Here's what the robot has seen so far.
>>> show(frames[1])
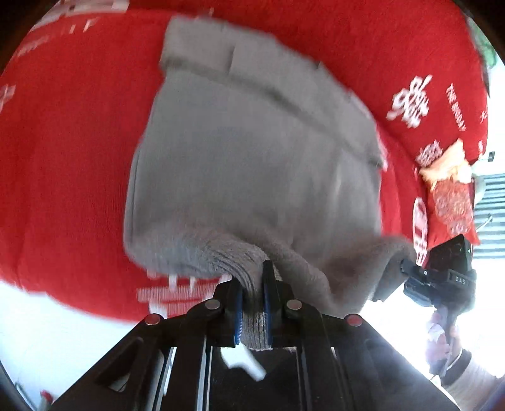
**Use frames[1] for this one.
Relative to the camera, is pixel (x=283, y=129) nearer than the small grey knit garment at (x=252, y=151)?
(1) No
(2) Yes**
1

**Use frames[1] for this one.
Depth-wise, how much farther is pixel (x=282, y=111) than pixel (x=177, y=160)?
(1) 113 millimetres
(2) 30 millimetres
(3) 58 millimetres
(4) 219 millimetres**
1

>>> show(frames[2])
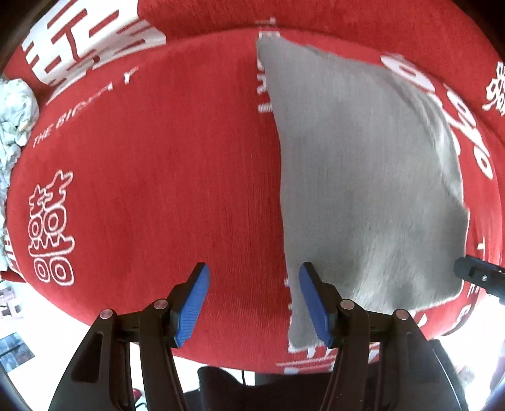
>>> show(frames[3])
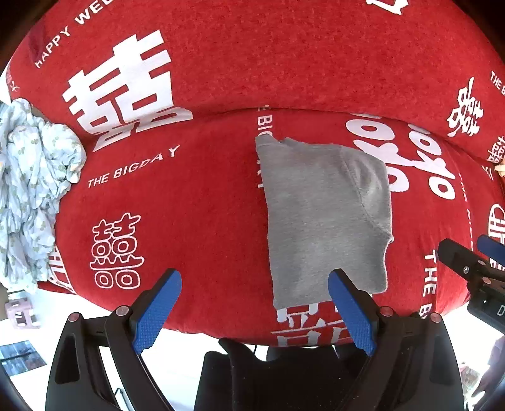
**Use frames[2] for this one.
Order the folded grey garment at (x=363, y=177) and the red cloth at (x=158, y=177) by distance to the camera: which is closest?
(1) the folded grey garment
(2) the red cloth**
1

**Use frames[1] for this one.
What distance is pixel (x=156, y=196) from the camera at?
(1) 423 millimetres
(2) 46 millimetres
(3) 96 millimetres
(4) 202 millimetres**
4

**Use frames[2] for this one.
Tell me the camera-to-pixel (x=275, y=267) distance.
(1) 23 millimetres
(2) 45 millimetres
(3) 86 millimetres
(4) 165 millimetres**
4

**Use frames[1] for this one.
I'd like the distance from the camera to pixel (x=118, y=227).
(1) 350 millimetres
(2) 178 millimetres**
2

